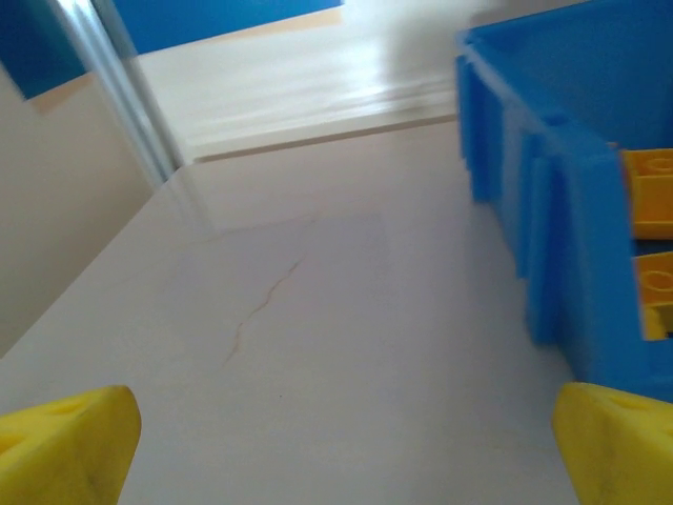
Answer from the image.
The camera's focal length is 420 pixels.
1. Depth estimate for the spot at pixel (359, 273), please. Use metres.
Around 0.277 m.
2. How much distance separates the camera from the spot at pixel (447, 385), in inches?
That's 7.7 in.
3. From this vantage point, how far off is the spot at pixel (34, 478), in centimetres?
The camera is 6.5 cm from the spot at pixel (34, 478).
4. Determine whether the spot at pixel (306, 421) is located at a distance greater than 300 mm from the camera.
No.
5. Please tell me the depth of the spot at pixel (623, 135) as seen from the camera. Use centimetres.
It's about 28.4 cm away.
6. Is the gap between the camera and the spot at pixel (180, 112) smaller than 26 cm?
No.
